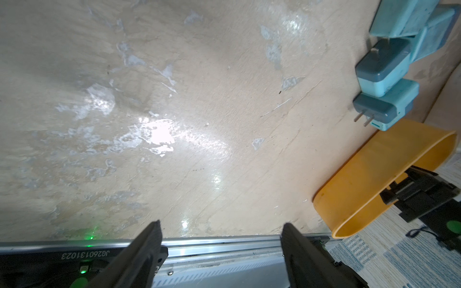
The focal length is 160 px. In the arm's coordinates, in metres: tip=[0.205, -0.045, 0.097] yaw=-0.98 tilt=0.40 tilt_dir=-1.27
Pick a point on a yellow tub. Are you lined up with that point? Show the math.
Yellow tub: pixel (349, 204)
Spot straight below the gripper: (193, 147)
Offset right in the picture ~ 0.255 m
Offset up in the picture ~ -0.154 m
Picture right, in the arm's axes = (cos(yaw), sin(yaw)) = (cos(-0.98), sin(-0.98)) = (0.557, -0.830)
Picture up, in the arm's axes = (-sin(yaw), cos(yaw)) = (0.830, 0.557)
Move = offset right * picture right + offset up * picture up = 0.255 * (0.557, -0.830) + (-0.154) * (0.830, 0.557) = (0.014, -0.297) m
Goal = tip + move = (0.205, -0.045) + (0.014, -0.297) = (0.219, -0.342) m
Distance to move = sqrt(0.014**2 + (-0.297)**2) = 0.297 m
Lined up (within 0.02 m)? 0.297 >= 0.02, so no
